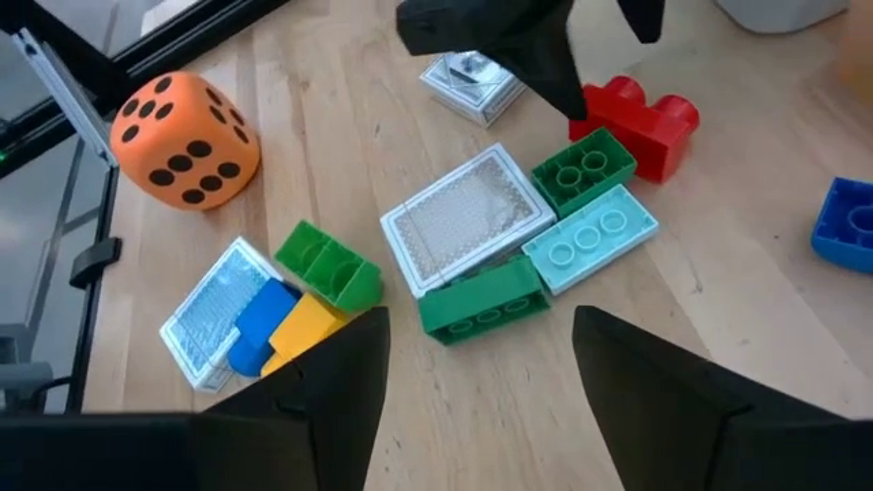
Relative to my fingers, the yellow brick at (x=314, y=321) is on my left.
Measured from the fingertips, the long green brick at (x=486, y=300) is 11.1 centimetres away.
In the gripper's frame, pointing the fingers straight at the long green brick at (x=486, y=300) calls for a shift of 1.3 centimetres right and 4.6 centimetres down.
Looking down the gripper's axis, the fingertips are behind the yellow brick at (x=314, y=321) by 12.6 centimetres.
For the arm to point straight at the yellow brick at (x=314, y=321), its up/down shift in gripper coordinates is 7.3 centimetres down.
